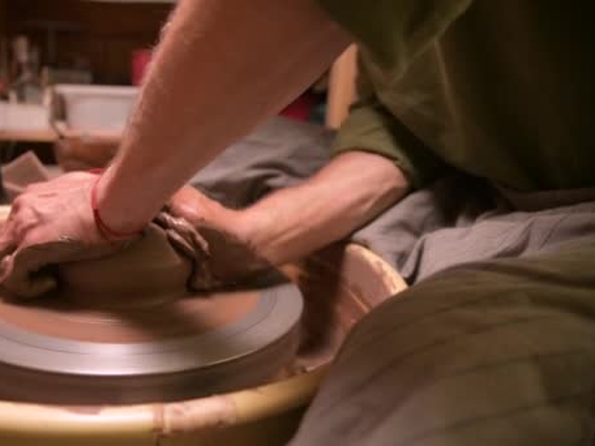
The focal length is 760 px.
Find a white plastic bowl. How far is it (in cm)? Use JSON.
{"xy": [98, 106], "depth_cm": 165.2}
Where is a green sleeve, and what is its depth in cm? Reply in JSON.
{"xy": [385, 138], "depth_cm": 86.0}
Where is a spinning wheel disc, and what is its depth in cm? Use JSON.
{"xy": [111, 344], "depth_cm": 66.9}
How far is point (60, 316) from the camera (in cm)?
70.8
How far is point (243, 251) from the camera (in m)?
0.779
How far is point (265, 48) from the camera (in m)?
0.509
